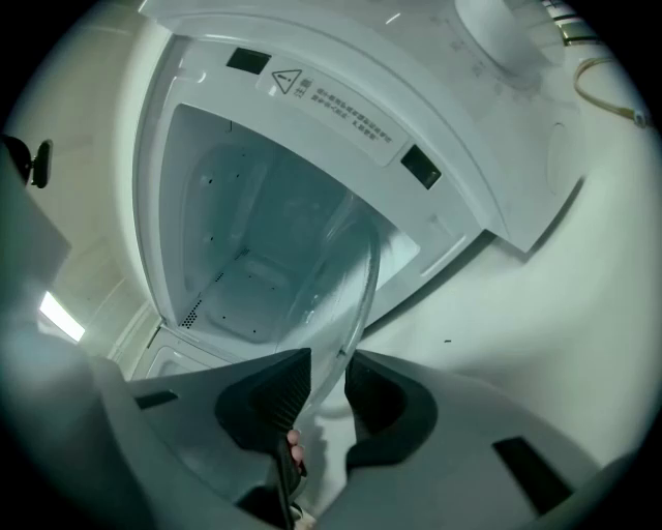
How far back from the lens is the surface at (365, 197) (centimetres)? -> 8 centimetres.
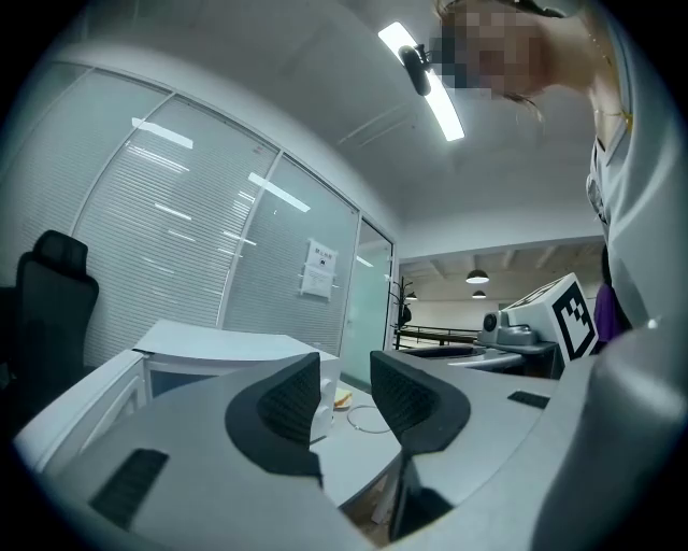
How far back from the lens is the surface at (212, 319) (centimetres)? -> 78 centimetres.
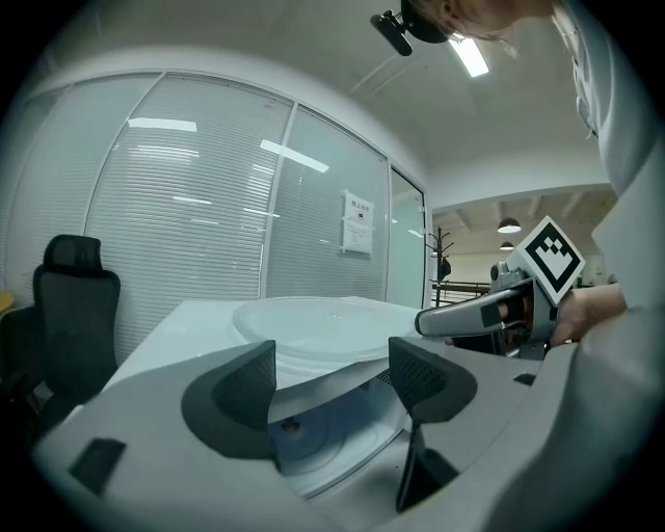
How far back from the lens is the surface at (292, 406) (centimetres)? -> 9 centimetres.
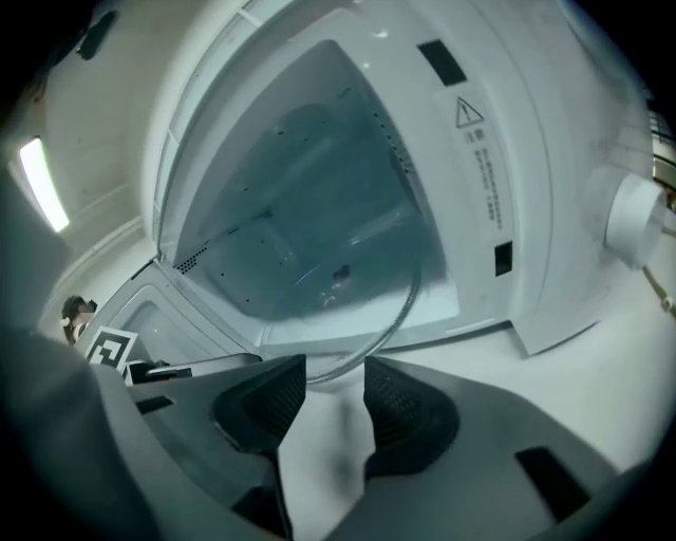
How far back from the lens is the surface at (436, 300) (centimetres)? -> 12 centimetres.
